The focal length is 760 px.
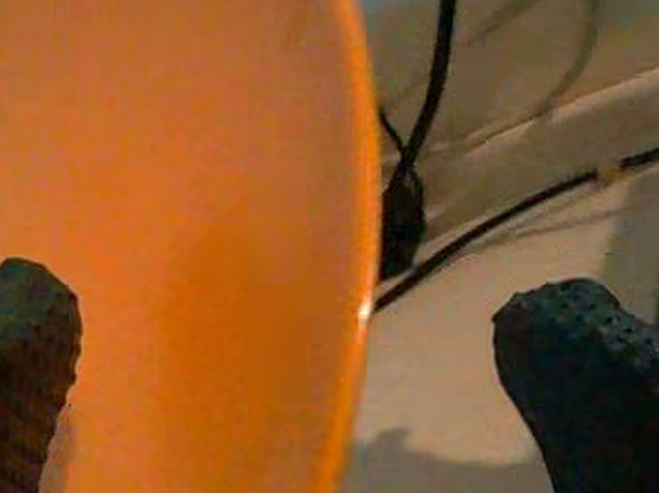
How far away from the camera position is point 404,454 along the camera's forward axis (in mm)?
284

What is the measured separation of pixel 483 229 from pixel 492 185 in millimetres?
32

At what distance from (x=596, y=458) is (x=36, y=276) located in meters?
0.069

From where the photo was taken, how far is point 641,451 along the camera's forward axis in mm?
76

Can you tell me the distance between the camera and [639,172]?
0.368 metres

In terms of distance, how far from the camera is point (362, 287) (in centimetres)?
9.0

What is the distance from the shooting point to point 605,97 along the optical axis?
1.240 feet

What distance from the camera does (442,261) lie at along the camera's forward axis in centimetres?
40.6

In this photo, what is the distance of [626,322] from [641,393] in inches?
0.44

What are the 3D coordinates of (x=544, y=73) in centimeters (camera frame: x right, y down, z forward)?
(10.7, -8.7, 38.5)

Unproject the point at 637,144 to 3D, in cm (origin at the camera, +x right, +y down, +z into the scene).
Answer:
(14.8, -5.0, 37.5)

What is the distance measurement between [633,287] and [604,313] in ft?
0.754

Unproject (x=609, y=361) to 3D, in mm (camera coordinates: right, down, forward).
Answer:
(29, 12, 81)

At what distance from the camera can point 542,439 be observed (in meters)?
0.095

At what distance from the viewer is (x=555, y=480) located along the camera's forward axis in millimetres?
93

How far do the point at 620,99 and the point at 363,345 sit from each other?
1.072ft

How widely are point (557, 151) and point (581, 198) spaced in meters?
0.031

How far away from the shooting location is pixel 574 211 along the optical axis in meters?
0.374
